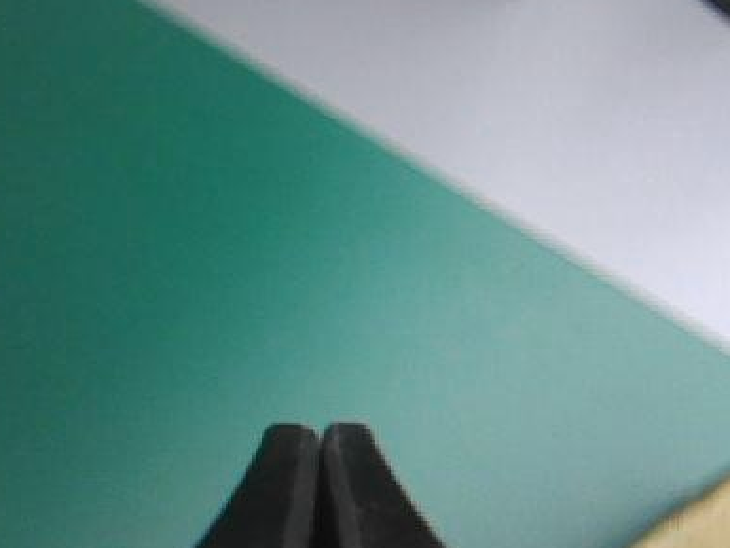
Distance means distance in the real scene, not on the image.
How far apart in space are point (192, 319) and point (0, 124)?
198 millimetres

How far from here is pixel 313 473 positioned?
10.4 centimetres

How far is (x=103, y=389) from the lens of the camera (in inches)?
20.91

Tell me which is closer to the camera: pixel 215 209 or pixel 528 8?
pixel 215 209

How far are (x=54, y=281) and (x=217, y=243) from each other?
105mm

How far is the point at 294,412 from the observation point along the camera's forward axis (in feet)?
1.80

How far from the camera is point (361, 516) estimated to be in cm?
9.5

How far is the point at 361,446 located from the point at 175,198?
525mm

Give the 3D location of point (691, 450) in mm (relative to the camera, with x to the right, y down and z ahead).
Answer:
(198, 107, 591)

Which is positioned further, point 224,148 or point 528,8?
point 528,8

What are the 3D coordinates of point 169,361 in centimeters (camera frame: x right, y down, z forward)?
(-11.6, 5.2, 55.0)

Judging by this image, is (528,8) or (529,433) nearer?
(529,433)

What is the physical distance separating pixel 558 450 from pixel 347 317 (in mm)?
149

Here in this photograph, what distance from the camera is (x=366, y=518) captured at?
0.09 metres

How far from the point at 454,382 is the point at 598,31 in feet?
1.48

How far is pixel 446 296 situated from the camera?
0.62 meters

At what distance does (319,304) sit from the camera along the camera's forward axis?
0.59 meters

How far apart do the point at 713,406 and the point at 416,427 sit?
197 millimetres

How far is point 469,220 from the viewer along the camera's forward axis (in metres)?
0.66

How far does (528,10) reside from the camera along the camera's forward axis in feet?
2.91

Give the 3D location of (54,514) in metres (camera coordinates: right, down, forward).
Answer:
(-0.162, 0.126, 0.487)
